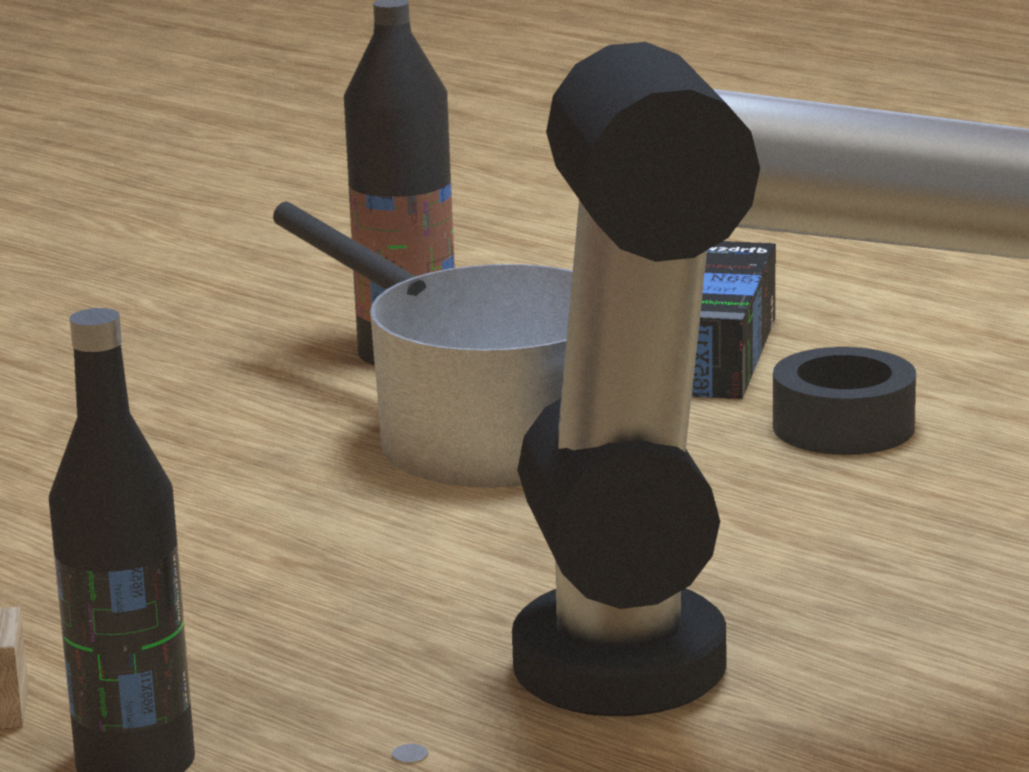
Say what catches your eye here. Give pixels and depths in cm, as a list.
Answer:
- coin (410,753): 178.4 cm

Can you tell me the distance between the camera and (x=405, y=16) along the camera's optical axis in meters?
2.342

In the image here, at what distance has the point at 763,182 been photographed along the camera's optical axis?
5.709ft

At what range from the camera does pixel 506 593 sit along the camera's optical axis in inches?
78.80

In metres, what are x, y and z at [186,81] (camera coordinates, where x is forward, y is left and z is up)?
(3.317, 0.387, 0.359)

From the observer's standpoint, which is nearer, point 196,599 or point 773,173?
point 773,173

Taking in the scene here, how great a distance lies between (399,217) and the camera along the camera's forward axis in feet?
7.775

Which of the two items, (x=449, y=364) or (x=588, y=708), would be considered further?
(x=449, y=364)

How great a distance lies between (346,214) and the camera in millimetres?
2825

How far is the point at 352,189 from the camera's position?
2388 mm

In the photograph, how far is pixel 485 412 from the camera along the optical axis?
215.2 cm

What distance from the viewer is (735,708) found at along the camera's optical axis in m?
1.831

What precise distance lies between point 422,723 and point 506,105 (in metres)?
1.459

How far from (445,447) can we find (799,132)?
52.6cm

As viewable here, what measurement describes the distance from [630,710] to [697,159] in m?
0.368

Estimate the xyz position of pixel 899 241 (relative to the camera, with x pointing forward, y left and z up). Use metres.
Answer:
(1.799, -0.247, 0.093)

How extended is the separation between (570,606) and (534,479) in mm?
86

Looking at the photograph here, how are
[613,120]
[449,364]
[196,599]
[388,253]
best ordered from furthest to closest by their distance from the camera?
[388,253]
[449,364]
[196,599]
[613,120]
